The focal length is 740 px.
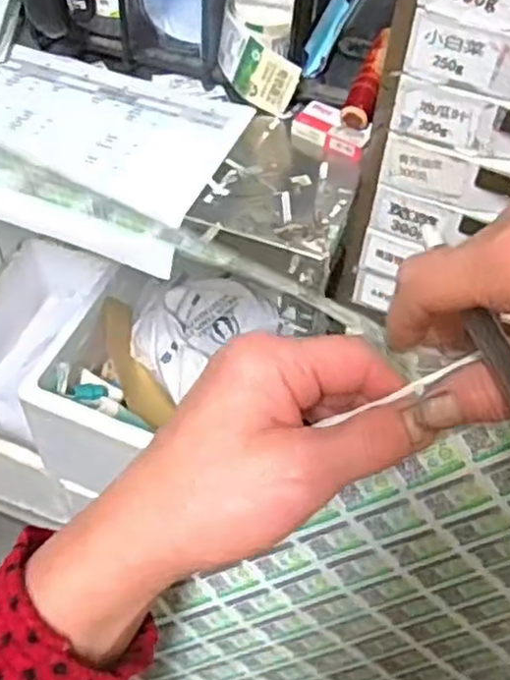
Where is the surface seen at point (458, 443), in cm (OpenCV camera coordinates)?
(7.6, 3.8, 28.0)

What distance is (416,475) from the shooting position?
11.43 inches

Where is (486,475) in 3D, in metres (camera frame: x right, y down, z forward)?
(0.087, 0.050, 0.284)

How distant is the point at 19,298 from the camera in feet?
4.47

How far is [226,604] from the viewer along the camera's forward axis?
13.98 inches

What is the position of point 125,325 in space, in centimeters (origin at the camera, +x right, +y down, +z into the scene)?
(-19.4, -2.3, 110.4)

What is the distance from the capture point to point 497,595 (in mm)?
335

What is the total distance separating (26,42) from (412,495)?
59.6cm

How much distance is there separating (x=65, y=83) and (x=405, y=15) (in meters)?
0.34

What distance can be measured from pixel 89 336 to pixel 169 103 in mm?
481

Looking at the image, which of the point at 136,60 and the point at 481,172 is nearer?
the point at 481,172

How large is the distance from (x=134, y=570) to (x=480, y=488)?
132mm

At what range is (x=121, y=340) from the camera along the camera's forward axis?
1.09 meters

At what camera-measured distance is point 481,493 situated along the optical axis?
11.37 inches

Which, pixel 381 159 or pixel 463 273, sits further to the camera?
pixel 381 159

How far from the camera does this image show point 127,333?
1105mm

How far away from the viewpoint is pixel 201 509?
249mm

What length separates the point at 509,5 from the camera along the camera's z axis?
0.45m

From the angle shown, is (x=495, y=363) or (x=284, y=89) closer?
(x=495, y=363)

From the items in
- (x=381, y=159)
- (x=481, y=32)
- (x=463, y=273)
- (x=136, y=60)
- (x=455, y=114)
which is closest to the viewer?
(x=463, y=273)

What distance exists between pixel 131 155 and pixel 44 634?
1.423 feet

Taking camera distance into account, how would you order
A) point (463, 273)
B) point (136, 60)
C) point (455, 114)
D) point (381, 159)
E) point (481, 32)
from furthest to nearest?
point (136, 60)
point (381, 159)
point (455, 114)
point (481, 32)
point (463, 273)

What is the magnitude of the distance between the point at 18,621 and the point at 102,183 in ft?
1.31
